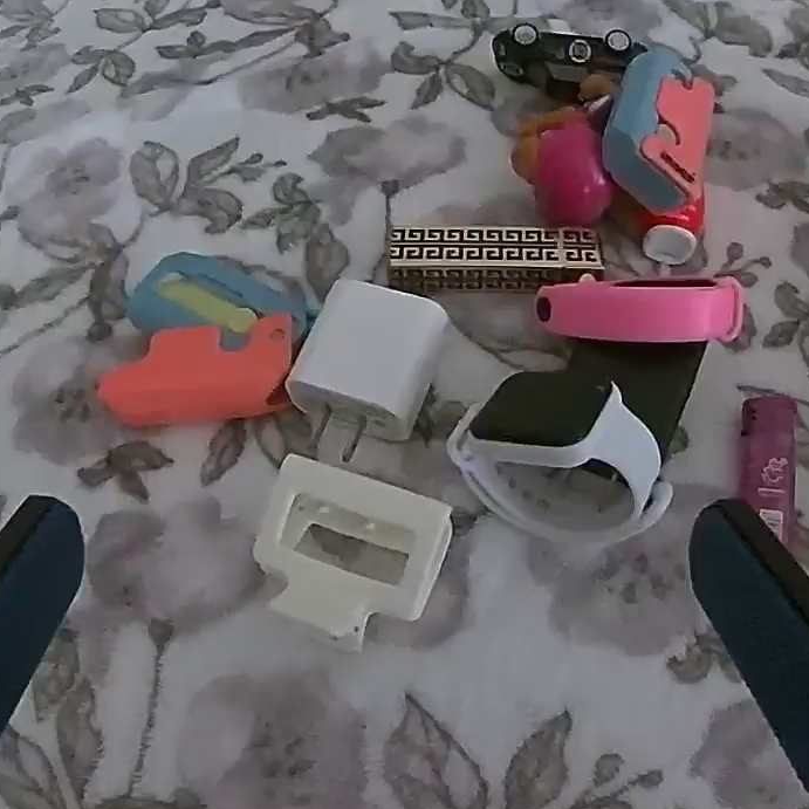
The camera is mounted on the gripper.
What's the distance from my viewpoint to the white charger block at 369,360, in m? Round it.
0.23 m.
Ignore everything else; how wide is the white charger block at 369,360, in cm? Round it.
4 cm.
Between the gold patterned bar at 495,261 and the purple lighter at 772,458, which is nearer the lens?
The purple lighter.
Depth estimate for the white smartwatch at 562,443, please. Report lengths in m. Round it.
0.18 m.
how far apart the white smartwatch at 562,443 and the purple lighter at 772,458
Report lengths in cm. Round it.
8 cm.
